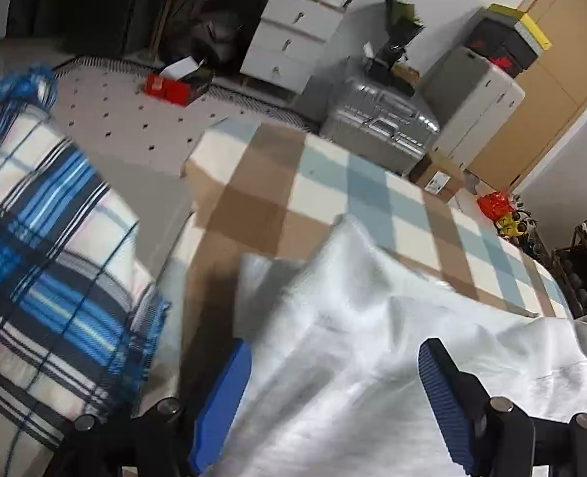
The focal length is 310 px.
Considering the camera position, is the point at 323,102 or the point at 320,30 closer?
the point at 320,30

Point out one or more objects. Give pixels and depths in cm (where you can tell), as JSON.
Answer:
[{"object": "white garment", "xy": [385, 351]}, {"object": "blue plaid cloth", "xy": [20, 224]}, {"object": "checked bedcover", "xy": [335, 183], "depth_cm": 35.6}]

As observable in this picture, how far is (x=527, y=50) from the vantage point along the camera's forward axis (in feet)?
3.509

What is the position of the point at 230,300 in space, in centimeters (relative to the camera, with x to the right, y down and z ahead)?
(-4.4, 4.2, 21.2)

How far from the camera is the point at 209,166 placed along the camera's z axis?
28.9 centimetres

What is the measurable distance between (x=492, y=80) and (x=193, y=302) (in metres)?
1.609

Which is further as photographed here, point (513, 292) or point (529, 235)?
point (529, 235)

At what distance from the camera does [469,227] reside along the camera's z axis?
1.426ft

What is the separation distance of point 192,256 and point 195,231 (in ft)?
0.074

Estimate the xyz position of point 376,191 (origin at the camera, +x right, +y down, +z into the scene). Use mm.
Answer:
(103, -59, 380)

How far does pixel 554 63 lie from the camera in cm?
127.4

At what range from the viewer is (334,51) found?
1.607m

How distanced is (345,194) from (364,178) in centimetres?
5.7

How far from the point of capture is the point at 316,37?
124.0cm

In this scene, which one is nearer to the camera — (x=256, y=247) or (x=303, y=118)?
(x=256, y=247)

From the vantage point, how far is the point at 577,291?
1.082 meters

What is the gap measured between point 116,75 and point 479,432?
5.818 ft

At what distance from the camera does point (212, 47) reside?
53.51 inches
